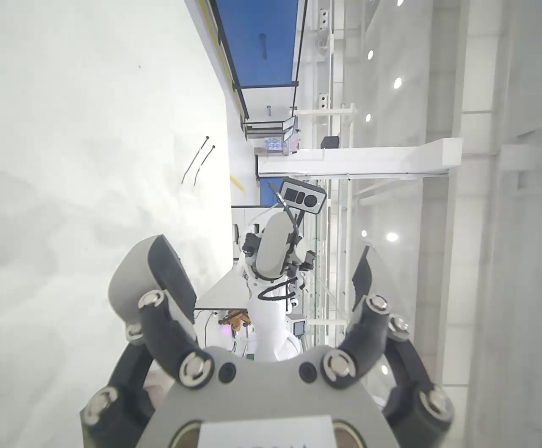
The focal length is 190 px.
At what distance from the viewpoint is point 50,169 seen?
0.144 meters

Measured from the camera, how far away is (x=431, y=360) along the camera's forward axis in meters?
2.824

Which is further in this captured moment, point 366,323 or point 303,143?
point 303,143

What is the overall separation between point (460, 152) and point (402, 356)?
3402mm

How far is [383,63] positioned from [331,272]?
423.5cm

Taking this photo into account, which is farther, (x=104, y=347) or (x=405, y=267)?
(x=405, y=267)

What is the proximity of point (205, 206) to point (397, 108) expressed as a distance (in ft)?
13.241

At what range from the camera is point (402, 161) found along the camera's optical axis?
8.695ft

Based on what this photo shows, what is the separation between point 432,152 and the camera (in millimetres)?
2403

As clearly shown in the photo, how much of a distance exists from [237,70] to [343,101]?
9.677ft

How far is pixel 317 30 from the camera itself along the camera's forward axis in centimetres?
356.7

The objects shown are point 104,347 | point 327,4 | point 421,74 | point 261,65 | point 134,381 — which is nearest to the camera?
point 134,381

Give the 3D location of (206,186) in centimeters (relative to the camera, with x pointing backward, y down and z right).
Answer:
(-46.1, -9.8, -14.4)

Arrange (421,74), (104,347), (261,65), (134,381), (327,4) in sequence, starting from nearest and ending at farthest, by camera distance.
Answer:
(134,381) < (104,347) < (261,65) < (421,74) < (327,4)

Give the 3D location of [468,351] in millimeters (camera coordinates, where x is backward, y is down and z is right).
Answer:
(-2507, 1655, 2712)

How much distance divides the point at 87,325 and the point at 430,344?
4.116 m

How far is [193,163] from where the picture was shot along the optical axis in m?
0.400

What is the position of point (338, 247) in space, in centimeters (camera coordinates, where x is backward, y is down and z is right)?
(-436.9, 50.2, 171.5)

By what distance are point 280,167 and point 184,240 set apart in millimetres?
3013

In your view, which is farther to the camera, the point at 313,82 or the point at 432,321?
the point at 313,82

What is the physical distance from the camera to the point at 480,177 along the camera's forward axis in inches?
92.78

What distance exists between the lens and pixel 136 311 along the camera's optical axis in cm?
7.9

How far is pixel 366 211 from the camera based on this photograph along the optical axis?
3.973 meters
